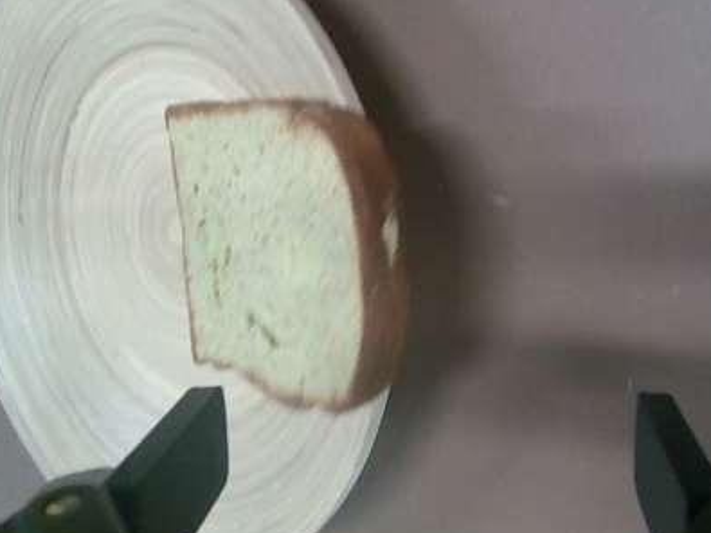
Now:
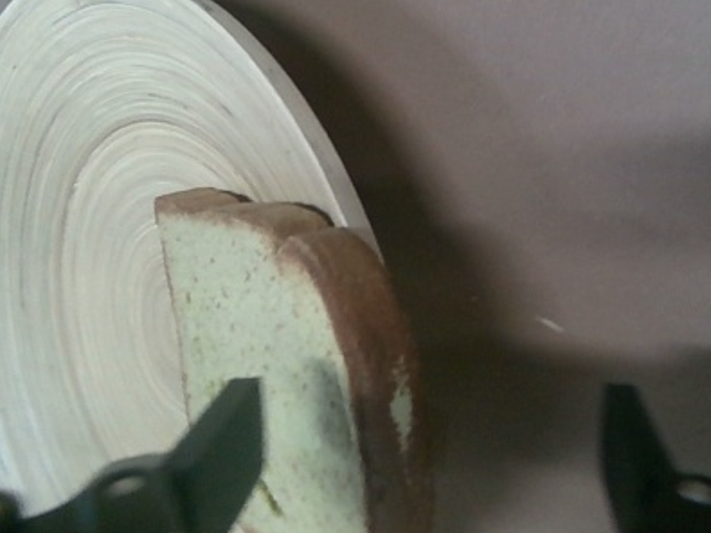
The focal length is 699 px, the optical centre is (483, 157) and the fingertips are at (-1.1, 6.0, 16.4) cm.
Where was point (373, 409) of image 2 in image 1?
[369, 230]
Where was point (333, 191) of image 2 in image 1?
[336, 80]
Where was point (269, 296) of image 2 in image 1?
[282, 159]
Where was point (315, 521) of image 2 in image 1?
[315, 335]
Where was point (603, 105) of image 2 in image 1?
[546, 23]
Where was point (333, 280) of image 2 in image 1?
[341, 133]
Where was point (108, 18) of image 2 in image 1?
out of view
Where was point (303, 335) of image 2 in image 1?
[313, 183]
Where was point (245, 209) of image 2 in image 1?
[257, 100]
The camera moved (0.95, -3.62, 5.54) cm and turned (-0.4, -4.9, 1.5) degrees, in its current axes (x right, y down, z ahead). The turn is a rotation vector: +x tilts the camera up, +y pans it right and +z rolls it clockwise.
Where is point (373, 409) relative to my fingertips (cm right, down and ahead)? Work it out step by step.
Match in image 1: (369, 230)
Lens distortion: small
With the camera's turn undone = (369, 230) rotated by (0.4, 4.9, -1.5) degrees = (432, 227)
Shift in y = 227 − 409 = -182 px
Pixels from centre = 227 − 157 = 70 px
Depth = (focal length × move down − pixels from centre × move ahead) / shift = (699 × (-3.62) − 70 × 5.54) / (-182) = (-2530.38 − 387.8) / (-182) = -2918.18 / (-182) = 16.0 cm
Right of the camera = (x − centre x) × depth / focal length = (373 − 483) × 16.0 / 699 = -2.5 cm
Down from the camera = (y − centre y) × depth / focal length = (409 − 157) × 16.0 / 699 = 5.8 cm
Offset = (right, down, depth) − fingertips = (-2.5, 5.8, 16.0) − (-1.1, 6.0, 16.4) = (-1.4, -0.2, -0.4) cm
Would the fingertips close on that exact spot? yes
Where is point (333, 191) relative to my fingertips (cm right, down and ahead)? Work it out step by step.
Match in image 1: (336, 80)
Lens distortion: small
With the camera's turn undone = (336, 80) rotated by (0.4, 4.9, -1.5) degrees = (395, 79)
Shift in y = 79 − 191 = -112 px
Pixels from centre = 79 − 157 = -78 px
Depth = (focal length × move down − pixels from centre × move ahead) / shift = (699 × (-3.62) − (-78) × 5.54) / (-112) = (-2530.38 − (-432.12)) / (-112) = -2098.26 / (-112) = 18.7 cm
Right of the camera = (x − centre x) × depth / focal length = (333 − 483) × 18.7 / 699 = -4.0 cm
Down from the camera = (y − centre y) × depth / focal length = (191 − 157) × 18.7 / 699 = 0.9 cm
Offset = (right, down, depth) − fingertips = (-4.0, 0.9, 18.7) − (-1.1, 6.0, 16.4) = (-2.9, -5.1, 2.3) cm
Would the fingertips close on that exact spot? no
